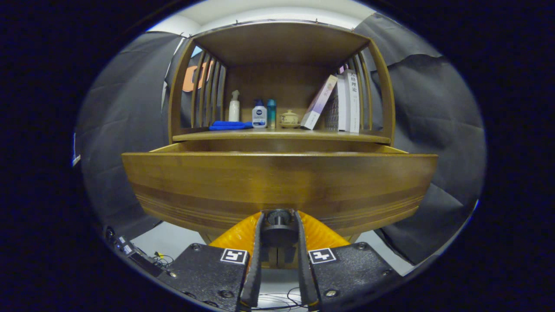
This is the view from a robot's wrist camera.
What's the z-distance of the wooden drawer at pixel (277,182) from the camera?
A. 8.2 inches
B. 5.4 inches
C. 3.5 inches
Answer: B
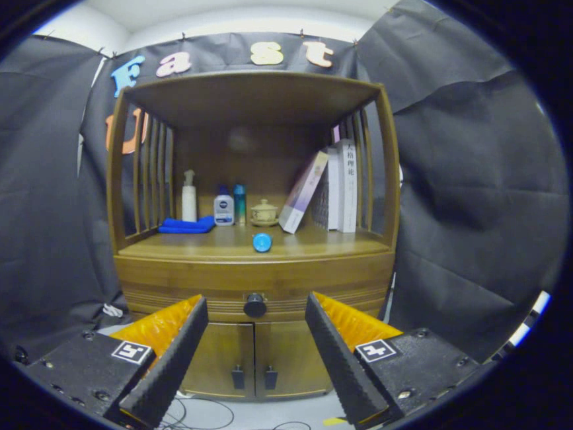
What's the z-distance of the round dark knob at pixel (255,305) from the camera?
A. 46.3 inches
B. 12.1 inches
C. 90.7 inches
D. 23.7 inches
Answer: B
